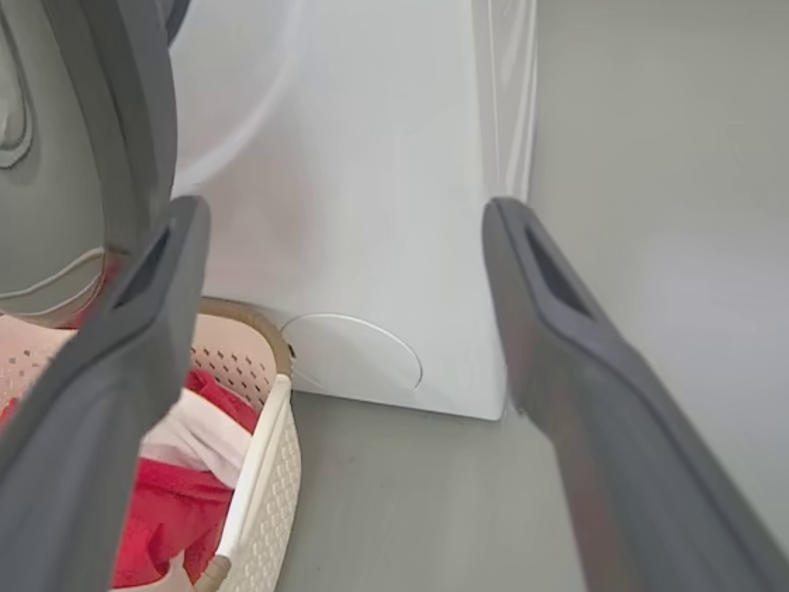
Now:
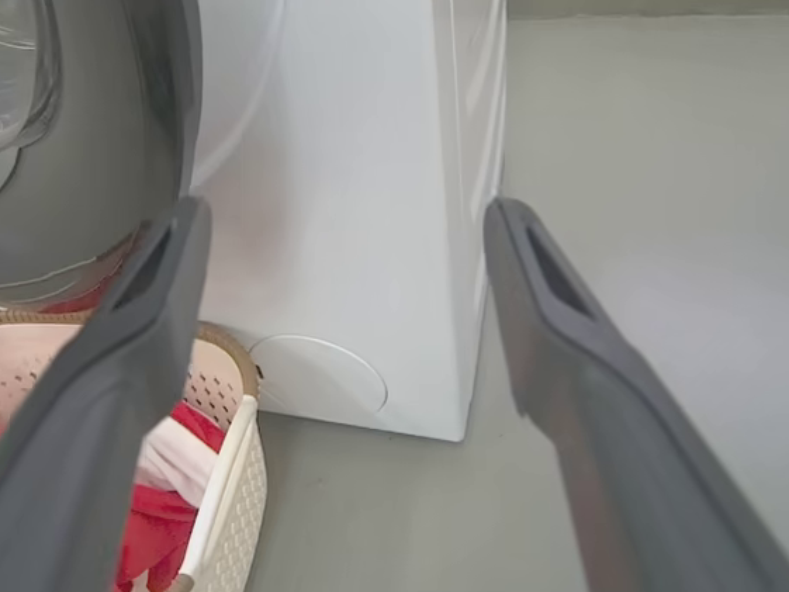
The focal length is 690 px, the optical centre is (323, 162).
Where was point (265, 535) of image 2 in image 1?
[300, 515]
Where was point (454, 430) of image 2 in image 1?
[492, 409]
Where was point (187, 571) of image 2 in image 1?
[224, 552]
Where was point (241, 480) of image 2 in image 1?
[275, 460]
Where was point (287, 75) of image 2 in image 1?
[316, 43]
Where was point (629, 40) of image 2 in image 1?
[662, 8]
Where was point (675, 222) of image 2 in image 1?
[716, 194]
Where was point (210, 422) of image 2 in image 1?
[243, 402]
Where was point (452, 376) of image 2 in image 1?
[489, 353]
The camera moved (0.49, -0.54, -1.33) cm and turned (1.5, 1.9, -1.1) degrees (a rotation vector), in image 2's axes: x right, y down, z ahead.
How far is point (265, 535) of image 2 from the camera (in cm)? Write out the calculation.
Match in image 1: (300, 515)
Lens distortion: small
With the camera's turn undone = (300, 515) rotated by (-1.5, -1.9, 1.1) degrees = (270, 538)
Disparity in x = 270 − 265 = 5 px, too small to triangulate
Estimated depth ≈ 53.6 cm
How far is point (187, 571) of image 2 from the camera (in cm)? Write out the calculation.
Match in image 1: (224, 552)
Lens distortion: small
With the camera's turn undone = (224, 552) rotated by (-1.5, -1.9, 1.1) degrees = (191, 576)
Disparity in y = 576 − 571 = 5 px, too small to triangulate
Estimated depth ≈ 37.4 cm
